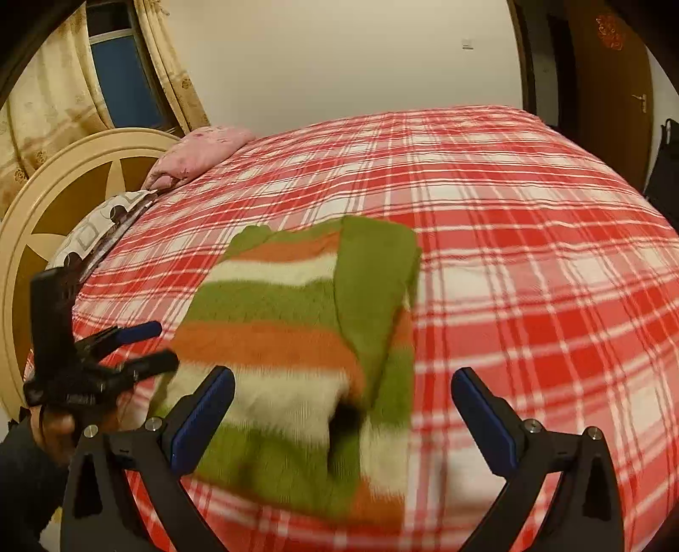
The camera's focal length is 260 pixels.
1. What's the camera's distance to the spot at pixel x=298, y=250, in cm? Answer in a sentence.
In camera coordinates, the spot at pixel x=298, y=250 has a depth of 24.9 cm.
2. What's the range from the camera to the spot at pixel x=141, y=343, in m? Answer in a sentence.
Seen from the camera, the spot at pixel x=141, y=343 lies at a depth of 0.264 m.
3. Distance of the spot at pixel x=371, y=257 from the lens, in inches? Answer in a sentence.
The distance from the camera to the spot at pixel x=371, y=257 is 8.5 in.
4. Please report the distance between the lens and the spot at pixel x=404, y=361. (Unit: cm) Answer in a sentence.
Measured from the camera, the spot at pixel x=404, y=361 is 16.1 cm away.
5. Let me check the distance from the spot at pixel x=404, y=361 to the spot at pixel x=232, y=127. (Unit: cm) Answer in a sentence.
The distance from the spot at pixel x=404, y=361 to the spot at pixel x=232, y=127 is 145.0 cm.
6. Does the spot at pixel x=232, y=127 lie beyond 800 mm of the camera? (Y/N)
Y
